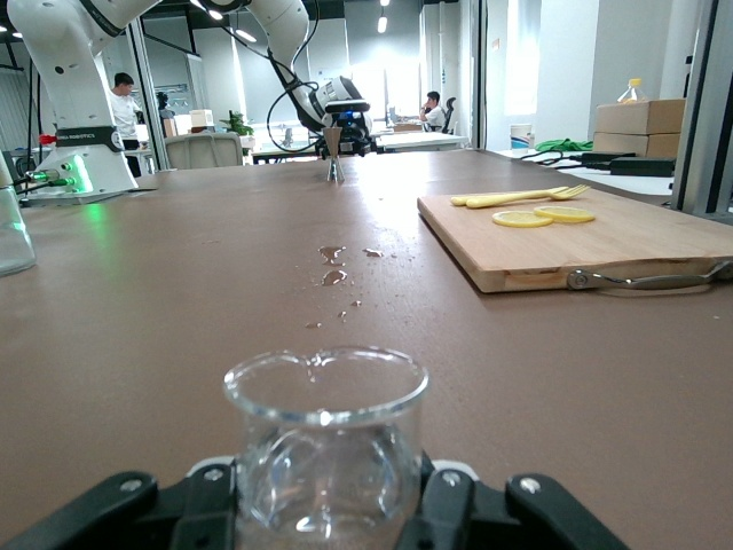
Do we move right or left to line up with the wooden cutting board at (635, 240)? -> right
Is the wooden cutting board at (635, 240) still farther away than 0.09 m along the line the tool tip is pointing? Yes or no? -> Yes.
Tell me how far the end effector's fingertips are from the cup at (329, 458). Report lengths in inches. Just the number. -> 1.8
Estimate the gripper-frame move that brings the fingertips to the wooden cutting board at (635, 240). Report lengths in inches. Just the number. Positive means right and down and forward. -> 9.0, -2.6, 7.9
